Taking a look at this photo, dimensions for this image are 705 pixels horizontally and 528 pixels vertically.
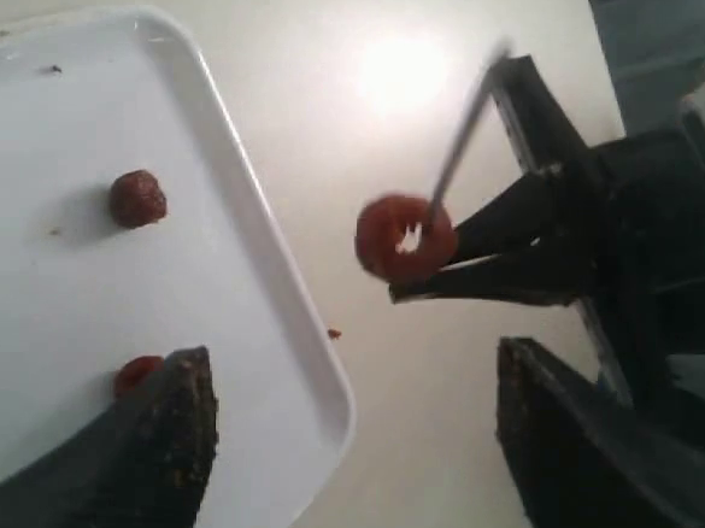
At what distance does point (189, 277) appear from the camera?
28.4 cm

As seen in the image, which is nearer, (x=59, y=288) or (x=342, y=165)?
(x=59, y=288)

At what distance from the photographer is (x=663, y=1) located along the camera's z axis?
2.122m

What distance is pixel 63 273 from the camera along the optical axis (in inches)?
9.48

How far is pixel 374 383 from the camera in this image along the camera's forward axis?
0.386 meters

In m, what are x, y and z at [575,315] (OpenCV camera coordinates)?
(0.235, 0.053, 0.636)

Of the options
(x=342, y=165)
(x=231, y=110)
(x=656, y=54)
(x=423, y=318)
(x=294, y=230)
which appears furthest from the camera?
(x=656, y=54)

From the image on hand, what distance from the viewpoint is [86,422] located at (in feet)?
0.805

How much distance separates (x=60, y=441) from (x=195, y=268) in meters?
0.092

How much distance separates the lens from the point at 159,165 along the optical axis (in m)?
0.276

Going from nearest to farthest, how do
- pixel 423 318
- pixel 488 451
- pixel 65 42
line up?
pixel 65 42 → pixel 423 318 → pixel 488 451

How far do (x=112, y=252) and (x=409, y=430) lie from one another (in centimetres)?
23.9

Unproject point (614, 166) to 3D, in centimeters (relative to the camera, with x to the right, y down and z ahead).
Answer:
(9.0, -3.3, 20.4)

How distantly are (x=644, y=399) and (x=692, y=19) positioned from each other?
2336mm

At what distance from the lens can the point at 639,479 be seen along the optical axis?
71 mm

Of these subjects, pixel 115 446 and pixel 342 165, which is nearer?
pixel 115 446

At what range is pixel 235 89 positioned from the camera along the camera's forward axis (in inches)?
12.47

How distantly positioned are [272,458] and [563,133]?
215 millimetres

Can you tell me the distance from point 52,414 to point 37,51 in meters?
0.145

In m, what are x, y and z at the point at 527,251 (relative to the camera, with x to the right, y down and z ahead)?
(0.060, -0.004, 0.207)

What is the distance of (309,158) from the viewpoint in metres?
0.355

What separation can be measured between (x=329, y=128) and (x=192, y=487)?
11.51 inches

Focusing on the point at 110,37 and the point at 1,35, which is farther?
the point at 110,37
